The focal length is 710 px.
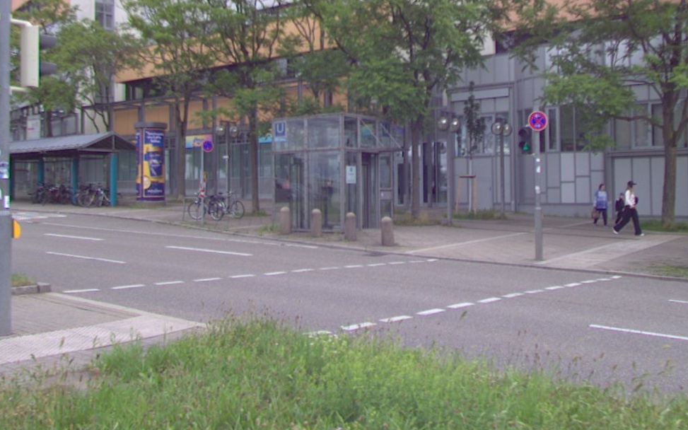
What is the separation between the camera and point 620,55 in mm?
29523

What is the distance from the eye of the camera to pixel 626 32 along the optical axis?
2389cm

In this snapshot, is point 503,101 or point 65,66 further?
point 65,66

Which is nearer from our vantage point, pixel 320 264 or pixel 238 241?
pixel 320 264

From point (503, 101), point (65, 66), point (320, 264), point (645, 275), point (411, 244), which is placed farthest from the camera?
point (65, 66)

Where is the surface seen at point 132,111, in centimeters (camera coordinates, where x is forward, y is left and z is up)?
(5004, 1491, 712)

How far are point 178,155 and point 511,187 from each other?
18.4m

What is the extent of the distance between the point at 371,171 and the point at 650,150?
44.5 feet

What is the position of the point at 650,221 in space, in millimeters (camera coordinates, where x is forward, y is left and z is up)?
(29116, -12813, -259)

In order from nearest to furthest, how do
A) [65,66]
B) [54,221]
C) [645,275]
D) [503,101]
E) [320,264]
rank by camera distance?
[645,275], [320,264], [54,221], [503,101], [65,66]

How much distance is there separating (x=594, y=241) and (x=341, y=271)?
1020cm

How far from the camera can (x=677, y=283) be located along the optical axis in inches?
488

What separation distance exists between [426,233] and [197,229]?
8079 millimetres

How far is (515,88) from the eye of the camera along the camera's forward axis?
106 ft

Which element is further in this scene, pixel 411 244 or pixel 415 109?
pixel 415 109

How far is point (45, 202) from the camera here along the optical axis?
37.7 meters

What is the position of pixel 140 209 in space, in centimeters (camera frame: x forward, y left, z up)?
(3528, 1003, 30)

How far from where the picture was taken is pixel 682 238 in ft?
68.9

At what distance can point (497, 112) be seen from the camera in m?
33.1

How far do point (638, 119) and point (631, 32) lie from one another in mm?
3046

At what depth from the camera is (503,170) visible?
33.1 meters

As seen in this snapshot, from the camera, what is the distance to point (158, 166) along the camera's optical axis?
35.6m

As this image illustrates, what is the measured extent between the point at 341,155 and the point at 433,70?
4.20 metres
